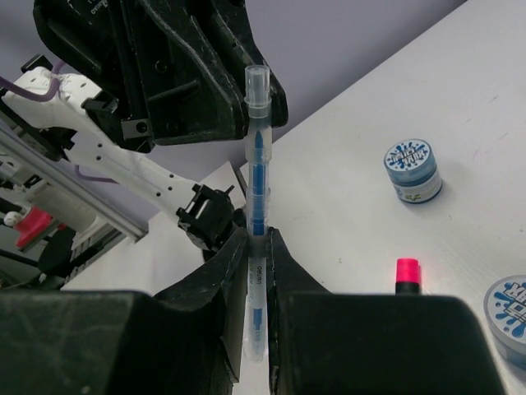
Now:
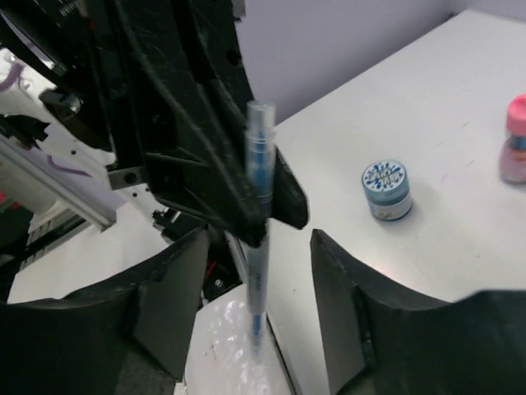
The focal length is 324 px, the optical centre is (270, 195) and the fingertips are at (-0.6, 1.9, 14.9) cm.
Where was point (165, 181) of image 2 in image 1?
[167, 127]
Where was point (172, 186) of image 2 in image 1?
[173, 131]
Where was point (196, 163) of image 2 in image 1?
[186, 86]
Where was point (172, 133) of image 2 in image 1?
[171, 77]
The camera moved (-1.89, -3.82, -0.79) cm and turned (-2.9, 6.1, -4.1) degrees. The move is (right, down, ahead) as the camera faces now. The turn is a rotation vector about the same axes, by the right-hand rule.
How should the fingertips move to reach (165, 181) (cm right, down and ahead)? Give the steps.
In image 1: (167, 127)
Lens distortion: small
Without the rotation = (167, 127) rotated by (2.9, -6.1, 4.1) degrees = (132, 98)
Parallax in y = 98 − 181 = -83 px
Pixels from centre = 98 − 195 = -97 px
Depth = (focal length × move down − pixels from centre × move ahead) / parallax = (324 × (-3.82) − (-97) × (-0.79)) / (-83) = (-1237.68 − 76.63) / (-83) = -1314.31 / (-83) = 15.8 cm
Right of the camera = (x − centre x) × depth / focal length = (165 − 270) × 15.8 / 324 = -5.1 cm
Down from the camera = (y − centre y) × depth / focal length = (181 − 195) × 15.8 / 324 = -0.7 cm
Offset = (right, down, depth) − fingertips = (-5.1, -0.7, 15.8) − (-0.6, 1.9, 14.9) = (-4.5, -2.6, 0.9) cm
Between the fingers? no
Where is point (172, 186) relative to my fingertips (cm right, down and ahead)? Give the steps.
In image 1: (173, 131)
Lens distortion: small
Without the rotation = (173, 131) rotated by (2.9, -6.1, 4.1) degrees = (138, 103)
Parallax in y = 103 − 186 = -83 px
Pixels from centre = 103 − 195 = -92 px
Depth = (focal length × move down − pixels from centre × move ahead) / parallax = (324 × (-3.82) − (-92) × (-0.79)) / (-83) = (-1237.68 − 72.68) / (-83) = -1310.36 / (-83) = 15.8 cm
Right of the camera = (x − centre x) × depth / focal length = (172 − 270) × 15.8 / 324 = -4.8 cm
Down from the camera = (y − centre y) × depth / focal length = (186 − 195) × 15.8 / 324 = -0.4 cm
Offset = (right, down, depth) − fingertips = (-4.8, -0.4, 15.8) − (-0.6, 1.9, 14.9) = (-4.2, -2.3, 0.9) cm
Between the fingers? no
